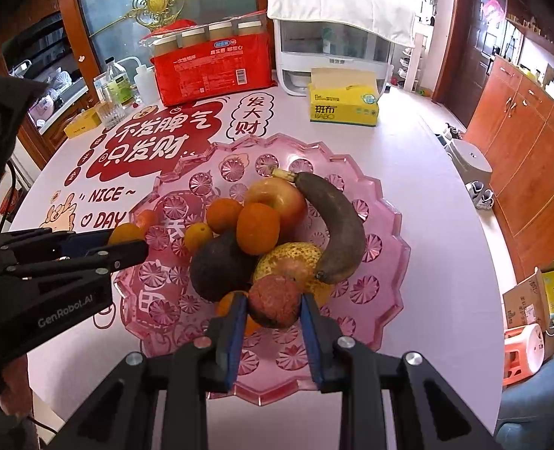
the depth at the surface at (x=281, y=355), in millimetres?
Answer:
Roughly 159 mm
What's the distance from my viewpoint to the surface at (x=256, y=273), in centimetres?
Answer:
Roughly 18.6 cm
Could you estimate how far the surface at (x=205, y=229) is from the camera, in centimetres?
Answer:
Roughly 22.3 cm
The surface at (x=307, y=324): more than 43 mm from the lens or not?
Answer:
Yes
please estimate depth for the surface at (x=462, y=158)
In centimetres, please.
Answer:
Roughly 86.3 cm
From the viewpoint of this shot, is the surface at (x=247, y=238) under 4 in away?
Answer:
No
